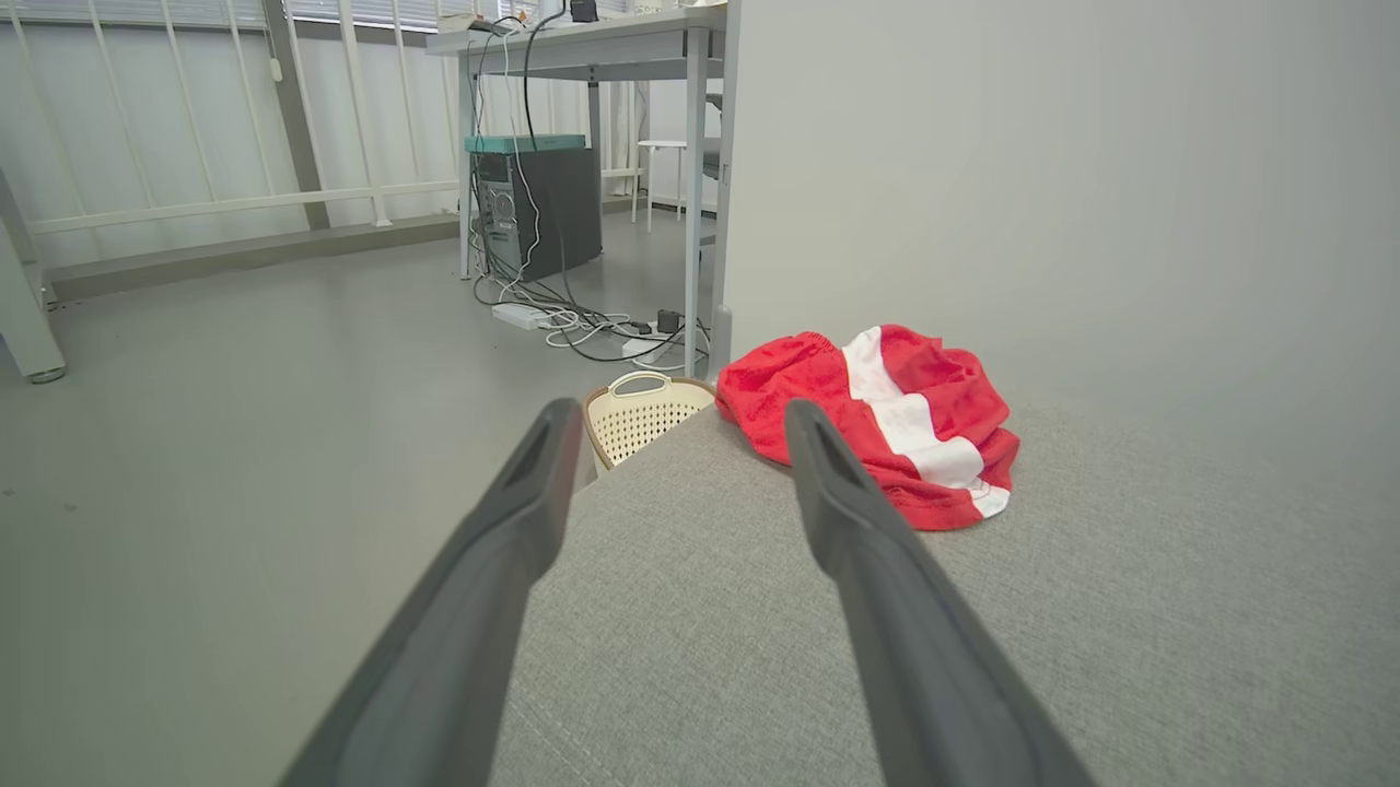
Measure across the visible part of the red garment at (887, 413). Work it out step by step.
Real span: about 21.3 cm
Edges: (753, 350), (1008, 471)
Span in pixels = sqrt((1008 - 753)^2 + (471 - 350)^2) = 282 px
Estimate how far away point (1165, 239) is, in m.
0.62
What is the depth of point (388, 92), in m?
2.36
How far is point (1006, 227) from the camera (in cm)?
72.8
